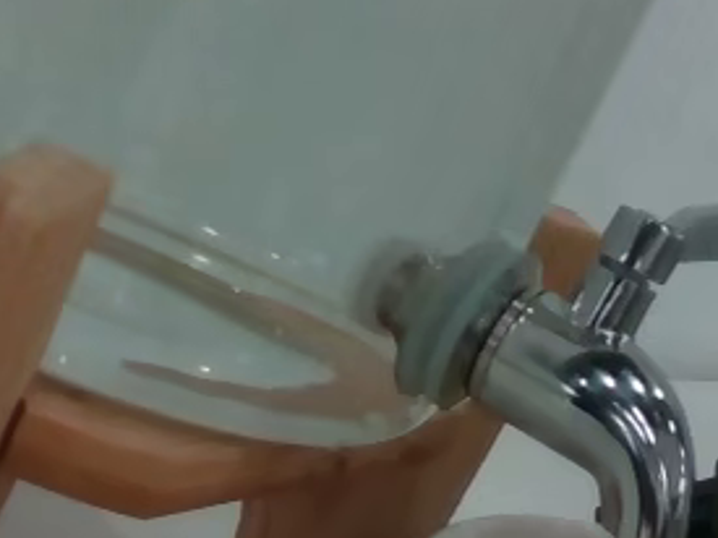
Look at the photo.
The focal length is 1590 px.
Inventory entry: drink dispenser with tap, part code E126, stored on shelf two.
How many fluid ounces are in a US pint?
There are 16 US fluid ounces in a US pint.
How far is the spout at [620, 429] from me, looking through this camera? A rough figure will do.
0.27 meters from the camera.
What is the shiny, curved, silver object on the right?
A tap, or spigot.
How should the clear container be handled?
Gently, keeping it steady on its stand.
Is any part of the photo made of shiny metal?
Yes, it is.
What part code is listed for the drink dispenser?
E126
